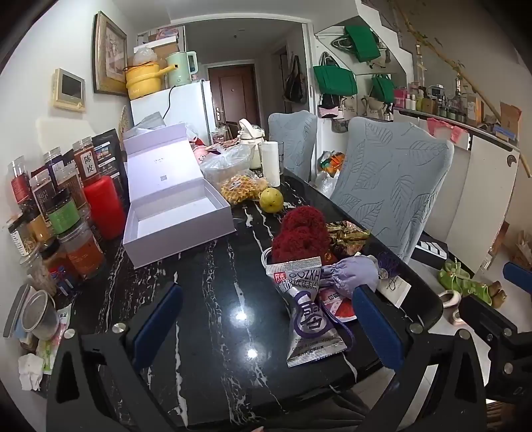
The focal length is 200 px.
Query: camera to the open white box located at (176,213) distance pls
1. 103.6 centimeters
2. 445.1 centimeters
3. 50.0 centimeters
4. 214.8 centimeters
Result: 3
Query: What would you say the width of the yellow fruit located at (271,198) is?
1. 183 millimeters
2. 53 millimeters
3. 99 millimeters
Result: 2
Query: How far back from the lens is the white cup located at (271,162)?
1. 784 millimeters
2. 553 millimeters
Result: 2
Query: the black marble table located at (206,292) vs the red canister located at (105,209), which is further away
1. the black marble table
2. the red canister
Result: 2
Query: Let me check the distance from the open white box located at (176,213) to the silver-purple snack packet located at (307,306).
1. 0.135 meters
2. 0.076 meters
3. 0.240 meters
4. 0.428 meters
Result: 4
